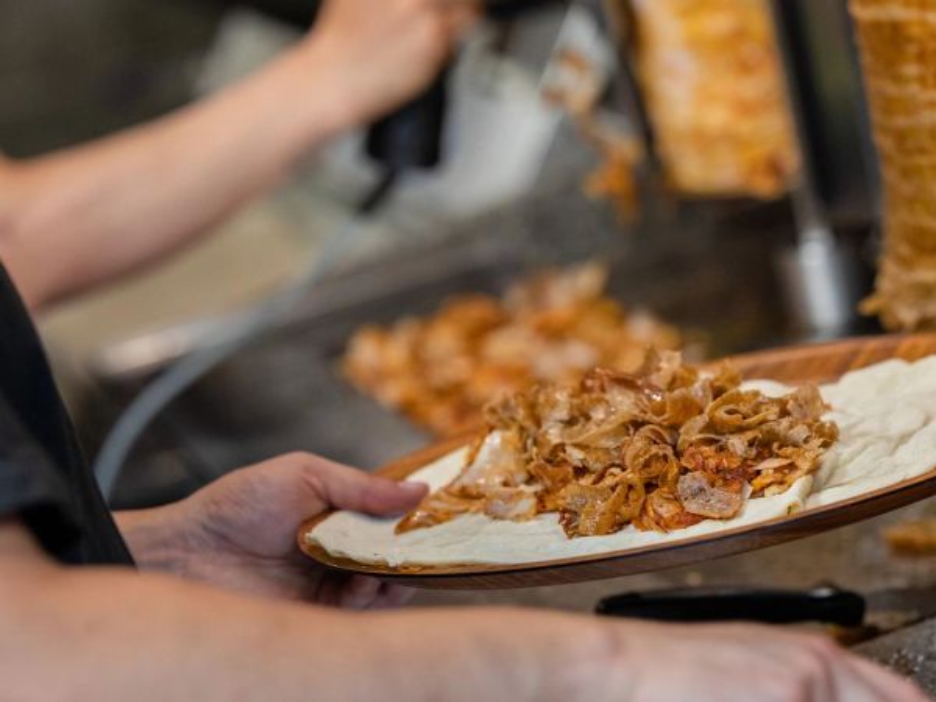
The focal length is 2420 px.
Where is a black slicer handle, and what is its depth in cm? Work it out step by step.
Location: (738, 604)
Edges: (598, 604), (863, 607)
Apparent span = √((863 - 598)² + (607 - 604)²) = 265 px
True span ≈ 13.2 cm
Distance from the camera = focal length · true span / apparent span = 2420 · 13.2 / 265 = 120.5 cm
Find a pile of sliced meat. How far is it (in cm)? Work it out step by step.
Location: (637, 451)
Edges: (403, 520), (833, 426)
Apparent span = √((833 - 403)² + (520 - 426)²) = 440 px
True span ≈ 19.9 cm
Distance from the camera = focal length · true span / apparent span = 2420 · 19.9 / 440 = 109.5 cm
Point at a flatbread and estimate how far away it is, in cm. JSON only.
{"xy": [858, 464], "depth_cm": 105.3}
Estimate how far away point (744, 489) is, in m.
1.041
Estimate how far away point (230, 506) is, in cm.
121.3
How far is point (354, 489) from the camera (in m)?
1.166
